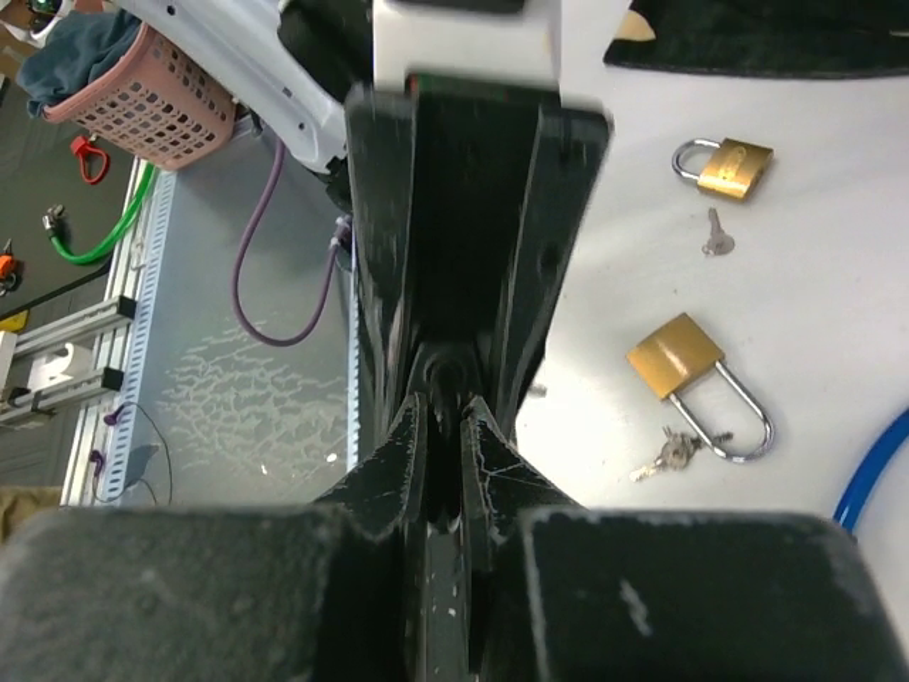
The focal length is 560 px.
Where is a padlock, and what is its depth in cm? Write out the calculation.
Location: (676, 354)
Endpoints: (654, 332), (760, 456)
Apparent span = √((760 − 654)² + (456 − 332)²) = 163 px
True span ≈ 11.3 cm
Distance = focal length × true span / apparent span = 560 × 11.3 / 163 = 38.8 cm
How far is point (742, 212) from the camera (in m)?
0.44
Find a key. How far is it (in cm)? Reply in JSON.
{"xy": [720, 245], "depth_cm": 44.0}
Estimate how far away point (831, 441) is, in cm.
36.5
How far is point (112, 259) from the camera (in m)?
0.86
